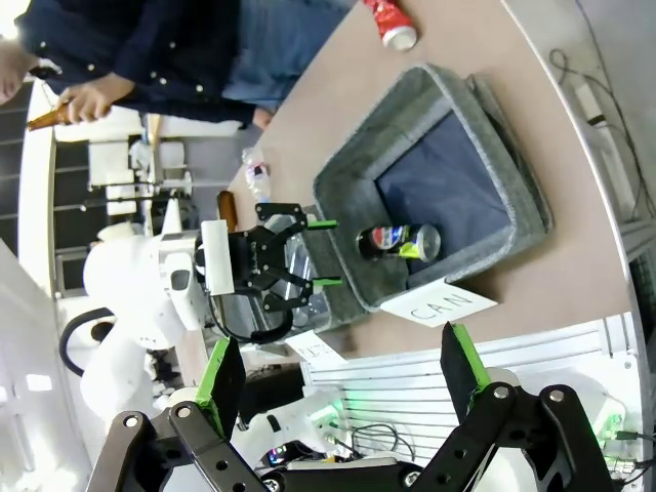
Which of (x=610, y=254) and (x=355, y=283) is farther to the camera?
(x=355, y=283)

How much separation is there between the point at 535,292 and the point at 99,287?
0.553 meters

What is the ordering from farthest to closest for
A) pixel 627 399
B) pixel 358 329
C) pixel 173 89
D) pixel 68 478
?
pixel 68 478 → pixel 173 89 → pixel 358 329 → pixel 627 399

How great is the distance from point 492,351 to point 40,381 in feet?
16.157

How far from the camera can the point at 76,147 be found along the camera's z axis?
4594 mm

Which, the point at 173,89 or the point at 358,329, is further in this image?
the point at 173,89

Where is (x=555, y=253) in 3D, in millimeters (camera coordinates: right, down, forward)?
(255, -1, 366)

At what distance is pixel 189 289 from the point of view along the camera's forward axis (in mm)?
398

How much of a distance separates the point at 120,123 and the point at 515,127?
5.163 metres

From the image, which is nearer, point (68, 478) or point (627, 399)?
point (627, 399)

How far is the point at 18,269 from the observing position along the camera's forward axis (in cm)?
354.7

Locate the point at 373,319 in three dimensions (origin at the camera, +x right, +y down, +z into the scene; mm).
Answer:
(81, 115, 656)

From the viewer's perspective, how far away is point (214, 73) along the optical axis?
0.819 meters

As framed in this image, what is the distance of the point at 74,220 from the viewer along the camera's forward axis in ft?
16.176

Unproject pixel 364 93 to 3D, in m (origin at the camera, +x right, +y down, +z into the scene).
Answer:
(0.063, -0.277, 0.601)

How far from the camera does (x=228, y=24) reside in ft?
2.444

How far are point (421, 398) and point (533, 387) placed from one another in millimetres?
294

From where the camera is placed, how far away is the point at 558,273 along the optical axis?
14.39 inches

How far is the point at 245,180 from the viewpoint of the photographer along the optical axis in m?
1.098

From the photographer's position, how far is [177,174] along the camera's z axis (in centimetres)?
405.5

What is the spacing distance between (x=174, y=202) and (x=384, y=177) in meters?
1.918

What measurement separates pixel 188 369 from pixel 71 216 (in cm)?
416.2

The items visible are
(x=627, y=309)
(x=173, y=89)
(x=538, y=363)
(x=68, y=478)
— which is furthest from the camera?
(x=68, y=478)
